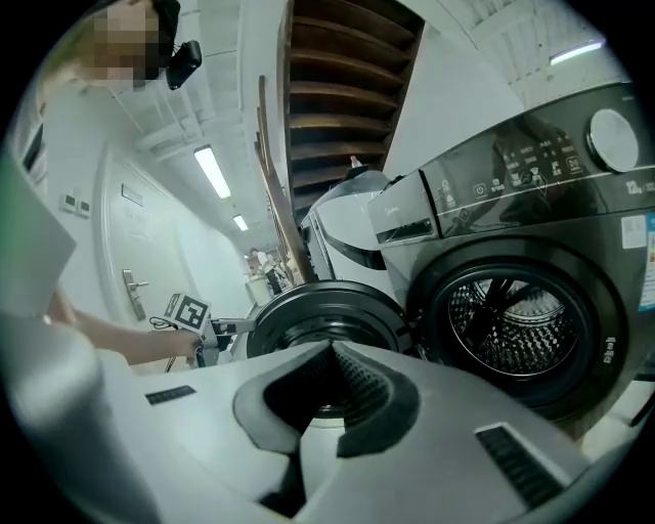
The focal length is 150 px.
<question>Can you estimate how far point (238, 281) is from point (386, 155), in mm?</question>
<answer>about 3847 mm</answer>
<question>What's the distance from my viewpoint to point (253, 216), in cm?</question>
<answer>about 380.0 cm</answer>
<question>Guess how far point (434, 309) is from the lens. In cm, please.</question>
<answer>about 32.9 cm</answer>
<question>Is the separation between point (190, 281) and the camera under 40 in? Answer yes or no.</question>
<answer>no</answer>
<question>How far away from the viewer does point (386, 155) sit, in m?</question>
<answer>about 1.673 m</answer>
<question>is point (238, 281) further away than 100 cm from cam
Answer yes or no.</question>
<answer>yes</answer>
